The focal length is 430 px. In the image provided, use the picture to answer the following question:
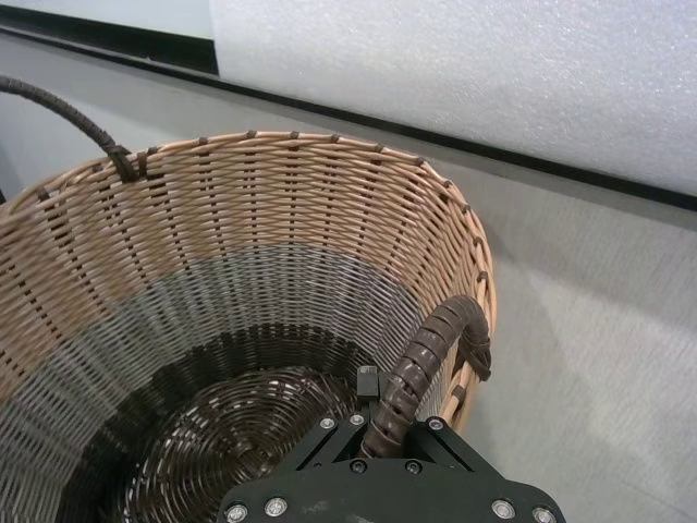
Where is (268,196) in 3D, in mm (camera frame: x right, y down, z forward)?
(-74, -62, 399)

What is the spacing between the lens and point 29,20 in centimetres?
92.8

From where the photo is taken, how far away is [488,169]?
1.425 ft

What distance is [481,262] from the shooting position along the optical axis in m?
0.27

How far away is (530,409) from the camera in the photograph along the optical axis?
54.5cm

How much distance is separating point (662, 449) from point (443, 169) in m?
0.38

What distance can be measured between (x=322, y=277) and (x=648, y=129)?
302 millimetres

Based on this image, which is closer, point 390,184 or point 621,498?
point 390,184

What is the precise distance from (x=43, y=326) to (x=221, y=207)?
16.7 cm

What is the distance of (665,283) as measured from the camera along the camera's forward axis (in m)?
0.38

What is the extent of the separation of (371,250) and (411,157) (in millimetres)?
93

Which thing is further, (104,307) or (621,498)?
(621,498)

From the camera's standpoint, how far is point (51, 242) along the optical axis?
1.028ft

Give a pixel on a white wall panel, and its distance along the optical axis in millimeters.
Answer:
[457, 65], 384 millimeters

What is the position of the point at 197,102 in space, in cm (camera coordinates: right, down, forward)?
(-24.3, -26.0, 69.0)

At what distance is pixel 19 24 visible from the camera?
96.9cm

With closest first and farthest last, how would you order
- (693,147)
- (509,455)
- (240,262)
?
(693,147) → (240,262) → (509,455)

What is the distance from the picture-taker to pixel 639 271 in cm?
38.7
